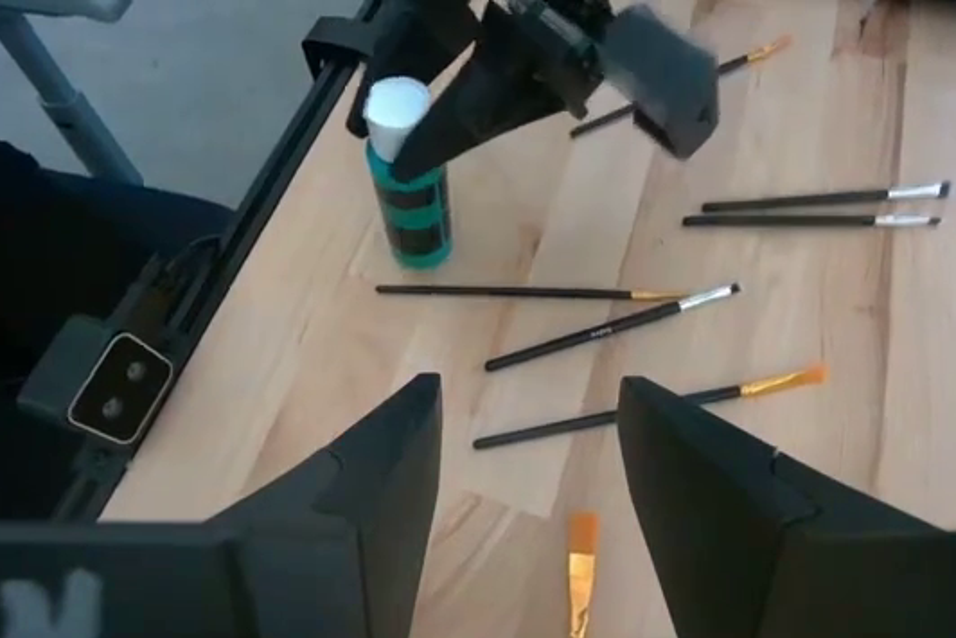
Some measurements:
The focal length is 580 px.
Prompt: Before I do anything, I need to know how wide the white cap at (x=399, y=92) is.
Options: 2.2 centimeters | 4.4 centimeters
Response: 2.2 centimeters

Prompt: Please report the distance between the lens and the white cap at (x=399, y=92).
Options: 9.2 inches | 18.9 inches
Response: 9.2 inches

